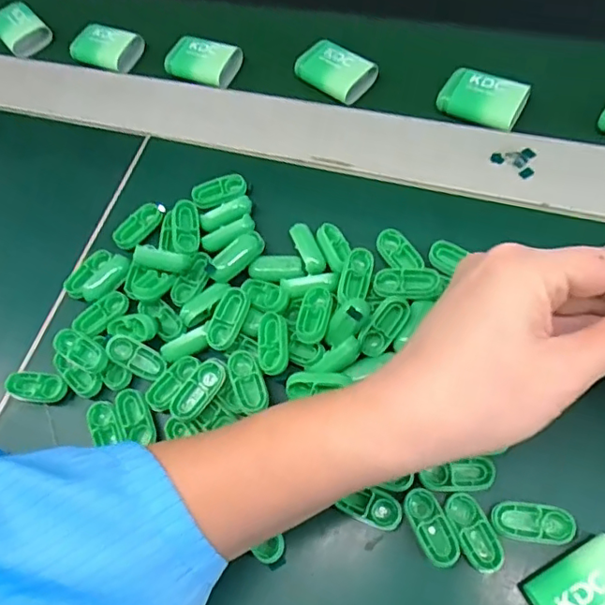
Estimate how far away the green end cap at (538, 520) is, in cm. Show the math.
Endpoints: (489, 517), (577, 528)
Real span ≈ 3.9 cm
Apparent span = √((577 − 489)² + (528 − 517)²) = 89 px
Focal length ≈ 550 px
Depth = focal length × real span ÷ apparent span = 550 × 3.9 ÷ 89 = 24.1 cm
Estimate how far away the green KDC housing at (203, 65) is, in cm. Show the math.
Endpoints: (167, 54), (239, 70)
Real span ≈ 5.5 cm
Apparent span = √((239 − 167)² + (70 − 54)²) = 74 px
Depth = focal length × real span ÷ apparent span = 550 × 5.5 ÷ 74 = 40.9 cm
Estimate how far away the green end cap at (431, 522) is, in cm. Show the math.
Endpoints: (411, 489), (452, 566)
Real span ≈ 3.9 cm
Apparent span = √((452 − 411)² + (566 − 489)²) = 87 px
Depth = focal length × real span ÷ apparent span = 550 × 3.9 ÷ 87 = 24.7 cm
